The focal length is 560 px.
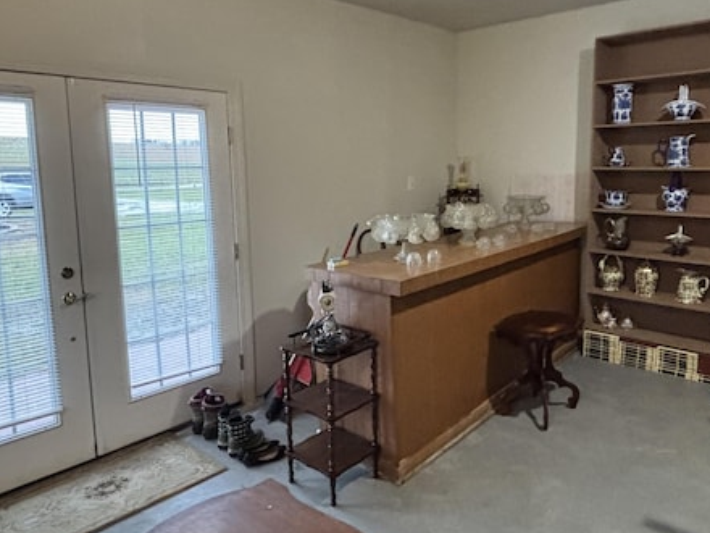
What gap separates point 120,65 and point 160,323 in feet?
4.51

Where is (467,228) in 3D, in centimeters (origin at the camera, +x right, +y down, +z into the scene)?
(68, -23, 335)

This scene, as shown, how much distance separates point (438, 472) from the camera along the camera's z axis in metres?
2.77

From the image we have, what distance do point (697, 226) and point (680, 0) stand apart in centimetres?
156

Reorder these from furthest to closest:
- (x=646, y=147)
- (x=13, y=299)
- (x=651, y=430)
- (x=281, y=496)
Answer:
(x=646, y=147)
(x=651, y=430)
(x=13, y=299)
(x=281, y=496)

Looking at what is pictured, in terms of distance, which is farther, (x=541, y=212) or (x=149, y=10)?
(x=541, y=212)

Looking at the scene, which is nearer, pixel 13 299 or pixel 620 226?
pixel 13 299

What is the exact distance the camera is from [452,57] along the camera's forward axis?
484 cm

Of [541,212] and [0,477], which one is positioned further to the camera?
[541,212]

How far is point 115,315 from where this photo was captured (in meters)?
2.92

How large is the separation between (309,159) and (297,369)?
1388 millimetres

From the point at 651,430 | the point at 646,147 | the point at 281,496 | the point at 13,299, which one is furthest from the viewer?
the point at 646,147

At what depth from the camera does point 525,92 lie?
4506mm

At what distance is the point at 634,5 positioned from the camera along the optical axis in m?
3.89

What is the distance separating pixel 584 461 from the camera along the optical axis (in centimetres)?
285

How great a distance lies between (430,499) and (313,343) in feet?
2.88

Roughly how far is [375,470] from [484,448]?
635mm

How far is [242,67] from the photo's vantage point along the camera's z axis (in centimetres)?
330

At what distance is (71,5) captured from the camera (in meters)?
2.60

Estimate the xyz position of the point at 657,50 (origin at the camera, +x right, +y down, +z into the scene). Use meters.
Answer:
(2.15, -1.54, 3.87)

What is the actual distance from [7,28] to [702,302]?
4.34 meters

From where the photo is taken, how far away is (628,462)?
2.82 meters

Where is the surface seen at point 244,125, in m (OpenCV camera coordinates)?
(-0.67, -0.86, 3.33)
